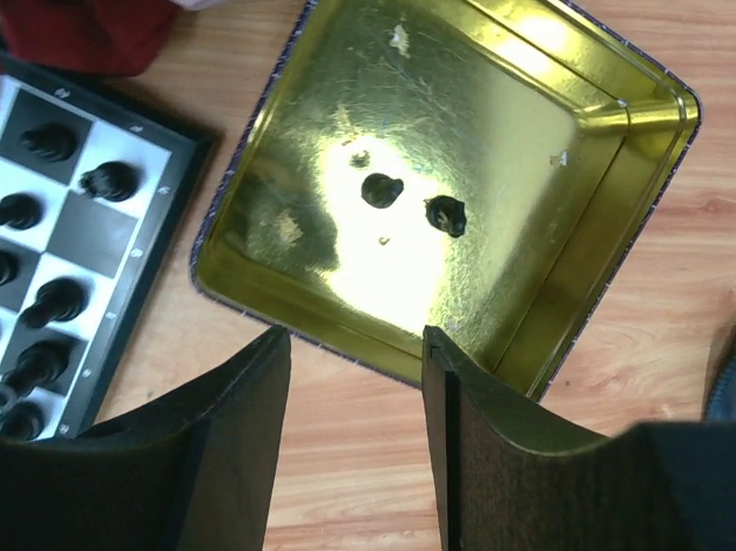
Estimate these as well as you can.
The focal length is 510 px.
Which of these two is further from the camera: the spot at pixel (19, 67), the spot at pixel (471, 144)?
The spot at pixel (471, 144), by depth.
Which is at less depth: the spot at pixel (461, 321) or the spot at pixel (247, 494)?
That would be the spot at pixel (247, 494).
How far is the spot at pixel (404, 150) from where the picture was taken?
24.9cm from the camera.
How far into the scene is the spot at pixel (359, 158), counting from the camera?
About 24.8cm from the camera.
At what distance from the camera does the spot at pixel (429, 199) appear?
Its depth is about 25.7cm.
